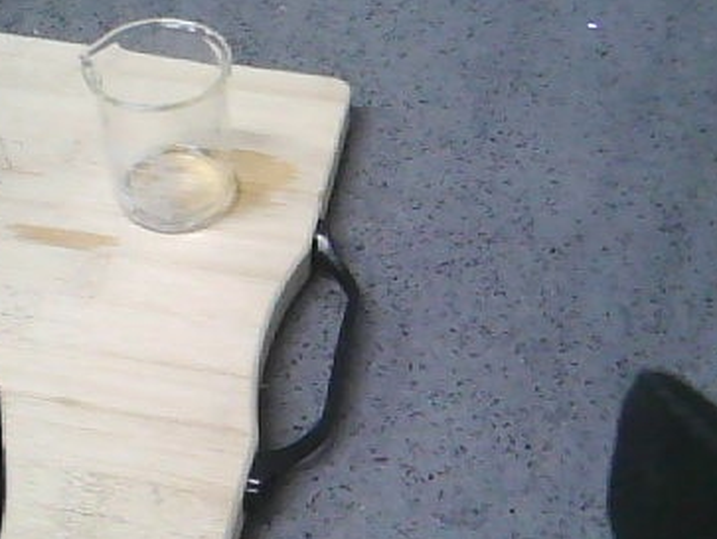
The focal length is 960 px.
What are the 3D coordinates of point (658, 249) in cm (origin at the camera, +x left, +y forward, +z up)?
(-11.4, 37.4, 0.8)

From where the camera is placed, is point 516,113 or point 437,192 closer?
point 437,192

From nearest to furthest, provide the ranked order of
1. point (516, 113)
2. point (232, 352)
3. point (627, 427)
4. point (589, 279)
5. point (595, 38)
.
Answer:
1. point (627, 427)
2. point (232, 352)
3. point (589, 279)
4. point (516, 113)
5. point (595, 38)

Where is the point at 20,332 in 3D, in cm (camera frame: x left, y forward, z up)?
(10.9, 31.3, -2.0)

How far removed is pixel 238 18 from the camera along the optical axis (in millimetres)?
468

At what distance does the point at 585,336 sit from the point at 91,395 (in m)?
0.168

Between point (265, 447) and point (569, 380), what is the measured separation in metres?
0.104

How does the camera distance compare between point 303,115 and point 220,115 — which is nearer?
point 220,115

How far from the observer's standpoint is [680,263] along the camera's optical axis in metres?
0.370

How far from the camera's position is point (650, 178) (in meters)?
0.401

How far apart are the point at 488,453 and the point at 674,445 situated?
210 mm

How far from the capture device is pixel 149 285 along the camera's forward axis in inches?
12.92

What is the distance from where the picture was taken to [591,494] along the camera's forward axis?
0.999 feet

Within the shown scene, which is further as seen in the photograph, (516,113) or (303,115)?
(516,113)

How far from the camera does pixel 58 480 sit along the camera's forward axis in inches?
10.99

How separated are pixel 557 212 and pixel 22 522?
0.739 ft

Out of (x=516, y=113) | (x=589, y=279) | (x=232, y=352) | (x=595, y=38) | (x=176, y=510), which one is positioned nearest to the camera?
(x=176, y=510)

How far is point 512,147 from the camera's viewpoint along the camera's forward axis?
1.348ft

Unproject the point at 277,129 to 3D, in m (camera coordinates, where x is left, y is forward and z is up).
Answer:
(0.033, 0.385, 0.056)

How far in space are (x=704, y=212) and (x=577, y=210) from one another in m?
0.050

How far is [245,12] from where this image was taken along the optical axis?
1.544ft

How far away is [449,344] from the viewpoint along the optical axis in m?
0.340

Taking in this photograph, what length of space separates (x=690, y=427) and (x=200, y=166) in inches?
9.83
